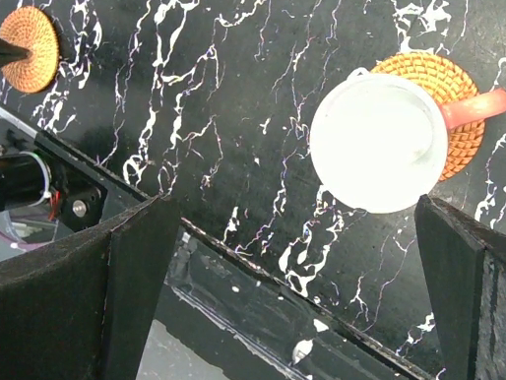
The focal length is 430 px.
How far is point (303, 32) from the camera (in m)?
0.373
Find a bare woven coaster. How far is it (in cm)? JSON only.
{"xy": [28, 31], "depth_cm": 49.2}
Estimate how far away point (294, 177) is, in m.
0.392
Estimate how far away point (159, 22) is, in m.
0.428
